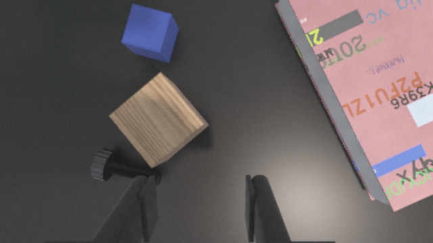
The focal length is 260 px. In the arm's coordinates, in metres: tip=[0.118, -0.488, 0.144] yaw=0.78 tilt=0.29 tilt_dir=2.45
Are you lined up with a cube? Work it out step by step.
Cube: pixel (158, 120)
Going straight down, the gripper lands at: (212, 169)
Error right in the image ~ -0.031 m
Error up in the image ~ 0.038 m
Image right, in the arm's axes = (cos(yaw), sin(yaw)) = (cos(0.78), sin(0.78)) = (0.711, 0.703)
Image up, in the arm's axes = (-sin(yaw), cos(yaw)) = (-0.703, 0.711)
Move = error right * image right + error up * image up = -0.031 * (0.711, 0.703) + 0.038 * (-0.703, 0.711) = (-0.049, 0.005) m
New position = tip + move = (0.118, -0.488) + (-0.049, 0.005) = (0.069, -0.483) m
Length of the move = sqrt((-0.049)**2 + 0.005**2) = 0.049 m
Lined up (within 0.02 m)? 0.049 >= 0.02, so no
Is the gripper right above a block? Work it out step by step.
Block: pixel (150, 33)
Going straight down, the gripper lands at: (212, 169)
Error right in the image ~ -0.042 m
Error up in the image ~ 0.102 m
Image right, in the arm's axes = (cos(yaw), sin(yaw)) = (cos(0.78), sin(0.78)) = (0.711, 0.703)
Image up, in the arm's axes = (-sin(yaw), cos(yaw)) = (-0.703, 0.711)
Move = error right * image right + error up * image up = -0.042 * (0.711, 0.703) + 0.102 * (-0.703, 0.711) = (-0.102, 0.043) m
New position = tip + move = (0.118, -0.488) + (-0.102, 0.043) = (0.016, -0.445) m
Length of the move = sqrt((-0.102)**2 + 0.043**2) = 0.111 m
Lined up (within 0.02 m)? 0.111 >= 0.02, so no
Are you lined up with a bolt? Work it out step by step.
Bolt: pixel (110, 166)
Going straight down, the gripper lands at: (212, 169)
Error right in the image ~ -0.076 m
Error up in the image ~ 0.005 m
Image right, in the arm's axes = (cos(yaw), sin(yaw)) = (cos(0.78), sin(0.78)) = (0.711, 0.703)
Image up, in the arm's axes = (-sin(yaw), cos(yaw)) = (-0.703, 0.711)
Move = error right * image right + error up * image up = -0.076 * (0.711, 0.703) + 0.005 * (-0.703, 0.711) = (-0.058, -0.050) m
New position = tip + move = (0.118, -0.488) + (-0.058, -0.050) = (0.060, -0.538) m
Length of the move = sqrt((-0.058)**2 + (-0.050)**2) = 0.077 m
Lined up (within 0.02 m)? 0.077 >= 0.02, so no
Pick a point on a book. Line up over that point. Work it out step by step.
Book: pixel (373, 86)
Going straight down, the gripper lands at: (212, 169)
Error right in the image ~ 0.113 m
Error up in the image ~ 0.061 m
Image right, in the arm's axes = (cos(yaw), sin(yaw)) = (cos(0.78), sin(0.78)) = (0.711, 0.703)
Image up, in the arm's axes = (-sin(yaw), cos(yaw)) = (-0.703, 0.711)
Move = error right * image right + error up * image up = 0.113 * (0.711, 0.703) + 0.061 * (-0.703, 0.711) = (0.037, 0.123) m
New position = tip + move = (0.118, -0.488) + (0.037, 0.123) = (0.155, -0.365) m
Length of the move = sqrt(0.037**2 + 0.123**2) = 0.128 m
Already lined up (within 0.02 m)? 0.128 >= 0.02, so no
